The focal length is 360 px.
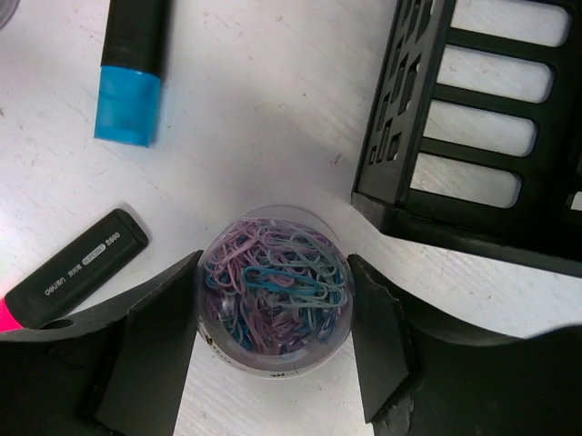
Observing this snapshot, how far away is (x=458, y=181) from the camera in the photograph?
0.532 feet

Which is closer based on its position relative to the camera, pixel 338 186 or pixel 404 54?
pixel 404 54

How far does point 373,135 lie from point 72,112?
145 millimetres

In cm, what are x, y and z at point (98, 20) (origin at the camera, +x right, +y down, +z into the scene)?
(-9.1, -9.6, 16.6)

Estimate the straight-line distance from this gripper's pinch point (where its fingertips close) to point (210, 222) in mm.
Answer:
45

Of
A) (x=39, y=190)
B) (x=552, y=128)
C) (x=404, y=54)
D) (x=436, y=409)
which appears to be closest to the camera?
(x=436, y=409)

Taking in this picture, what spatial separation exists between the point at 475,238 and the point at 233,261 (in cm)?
7.8

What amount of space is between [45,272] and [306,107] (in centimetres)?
14.7

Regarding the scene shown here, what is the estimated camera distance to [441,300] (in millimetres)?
171

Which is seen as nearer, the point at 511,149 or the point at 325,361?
the point at 325,361

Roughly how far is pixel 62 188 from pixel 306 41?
0.459ft

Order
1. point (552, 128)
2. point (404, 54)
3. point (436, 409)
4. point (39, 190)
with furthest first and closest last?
point (39, 190) → point (552, 128) → point (404, 54) → point (436, 409)

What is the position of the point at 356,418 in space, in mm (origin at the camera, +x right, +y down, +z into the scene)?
(33, 100, 182)

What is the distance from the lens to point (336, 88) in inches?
6.37

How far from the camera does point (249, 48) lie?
6.39 inches

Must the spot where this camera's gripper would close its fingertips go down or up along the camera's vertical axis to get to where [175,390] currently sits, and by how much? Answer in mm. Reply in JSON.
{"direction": "down", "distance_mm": 35}

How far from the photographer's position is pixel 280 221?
0.135 metres

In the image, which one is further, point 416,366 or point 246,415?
point 246,415

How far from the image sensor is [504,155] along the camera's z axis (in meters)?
0.158

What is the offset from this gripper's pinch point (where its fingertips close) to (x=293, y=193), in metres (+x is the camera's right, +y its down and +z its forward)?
(0.007, -0.031, 0.020)

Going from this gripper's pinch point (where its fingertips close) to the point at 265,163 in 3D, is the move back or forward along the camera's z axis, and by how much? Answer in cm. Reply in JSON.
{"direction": "forward", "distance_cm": 1.9}

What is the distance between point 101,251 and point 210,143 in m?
0.072

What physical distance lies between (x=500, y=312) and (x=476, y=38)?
126mm

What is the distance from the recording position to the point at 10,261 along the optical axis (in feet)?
0.607

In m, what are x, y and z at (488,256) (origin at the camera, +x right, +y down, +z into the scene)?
(0.046, 0.008, 0.082)

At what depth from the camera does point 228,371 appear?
0.184 metres

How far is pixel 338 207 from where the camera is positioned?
0.553 ft
